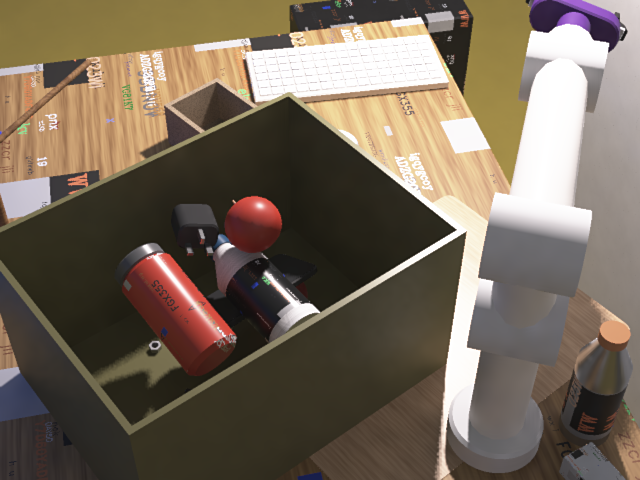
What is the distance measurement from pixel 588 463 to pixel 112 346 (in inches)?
21.98

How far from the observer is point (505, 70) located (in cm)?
301.4

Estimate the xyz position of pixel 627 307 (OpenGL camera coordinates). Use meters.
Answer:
(0.516, -0.113, -1.700)

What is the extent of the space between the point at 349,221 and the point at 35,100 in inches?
23.91

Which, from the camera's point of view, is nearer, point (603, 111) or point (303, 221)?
point (303, 221)

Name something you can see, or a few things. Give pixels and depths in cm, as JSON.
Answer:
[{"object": "jar", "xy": [175, 309], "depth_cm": 105.0}, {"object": "plug", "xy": [195, 227], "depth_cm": 110.8}]

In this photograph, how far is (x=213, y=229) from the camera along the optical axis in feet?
3.663

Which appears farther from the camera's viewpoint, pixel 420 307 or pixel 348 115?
pixel 348 115

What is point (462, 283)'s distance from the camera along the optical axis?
1.285m

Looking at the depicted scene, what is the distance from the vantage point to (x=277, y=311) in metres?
1.066

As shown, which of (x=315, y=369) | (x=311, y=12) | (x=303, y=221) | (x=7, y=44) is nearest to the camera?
(x=315, y=369)

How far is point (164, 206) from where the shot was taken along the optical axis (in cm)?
116.9

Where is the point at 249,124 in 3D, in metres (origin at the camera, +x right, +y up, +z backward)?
(-0.082, 0.135, -1.182)

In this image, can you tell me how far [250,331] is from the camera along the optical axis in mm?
1224

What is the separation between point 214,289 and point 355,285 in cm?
17.7

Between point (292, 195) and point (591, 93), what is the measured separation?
400mm

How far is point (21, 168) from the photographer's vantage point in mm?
1438

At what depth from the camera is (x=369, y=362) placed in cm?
106.8
